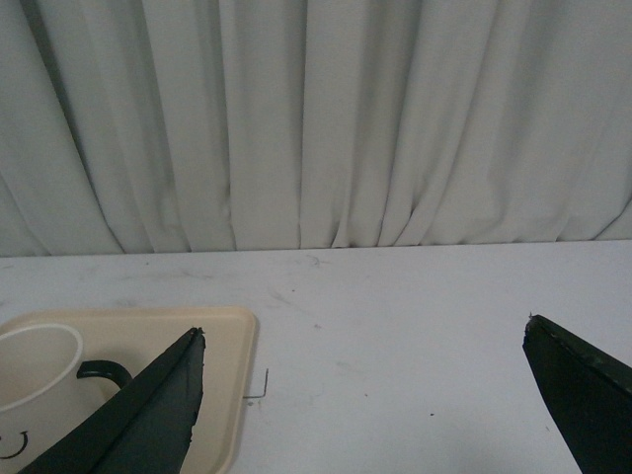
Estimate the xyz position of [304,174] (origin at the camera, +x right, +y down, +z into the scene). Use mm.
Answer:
(-16, -89, 519)

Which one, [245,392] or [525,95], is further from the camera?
[525,95]

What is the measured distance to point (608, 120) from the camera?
0.500 m

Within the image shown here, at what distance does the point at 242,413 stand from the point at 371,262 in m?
0.298

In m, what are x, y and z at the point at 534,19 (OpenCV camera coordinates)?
(0.247, -0.252, 0.441)

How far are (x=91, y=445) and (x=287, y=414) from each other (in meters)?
0.332

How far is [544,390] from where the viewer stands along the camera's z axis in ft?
0.302

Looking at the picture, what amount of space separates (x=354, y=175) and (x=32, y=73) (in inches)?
15.64

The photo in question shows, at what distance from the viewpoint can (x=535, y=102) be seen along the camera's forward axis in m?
0.487

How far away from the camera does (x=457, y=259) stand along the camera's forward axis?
0.592 meters

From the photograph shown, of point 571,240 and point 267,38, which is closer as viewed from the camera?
point 267,38

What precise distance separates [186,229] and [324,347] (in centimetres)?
27.7

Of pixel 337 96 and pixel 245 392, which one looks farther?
pixel 337 96

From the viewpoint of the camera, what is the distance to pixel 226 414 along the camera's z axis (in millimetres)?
365

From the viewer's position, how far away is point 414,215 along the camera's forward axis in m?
0.572

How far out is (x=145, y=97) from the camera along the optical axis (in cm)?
46.3

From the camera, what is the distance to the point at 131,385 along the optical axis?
0.248 feet
